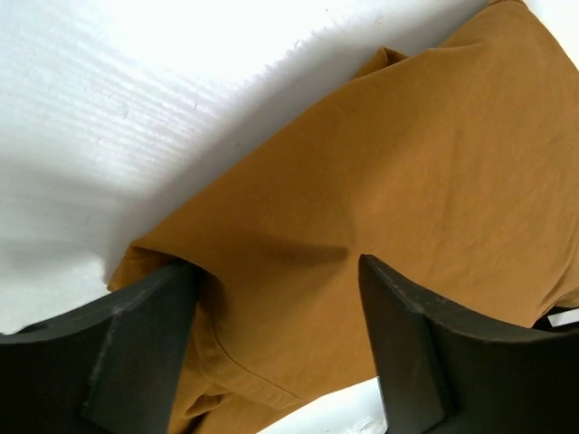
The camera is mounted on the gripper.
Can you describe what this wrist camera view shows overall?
A piece of brown fabric lies across a pale, whitish surface, with some folds and creases in it. Two dark gripper fingers reach in from the bottom of the view, over the fabric. Shadows fall on the pale surface on the left side.
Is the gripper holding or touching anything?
The open fingers are over the brown fabric with nothing visibly pinched between them, though it's unclear whether they touch it.
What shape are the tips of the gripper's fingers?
Narrow and tapered
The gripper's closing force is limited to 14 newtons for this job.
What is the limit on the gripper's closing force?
14 newtons
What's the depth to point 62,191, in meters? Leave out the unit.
0.121
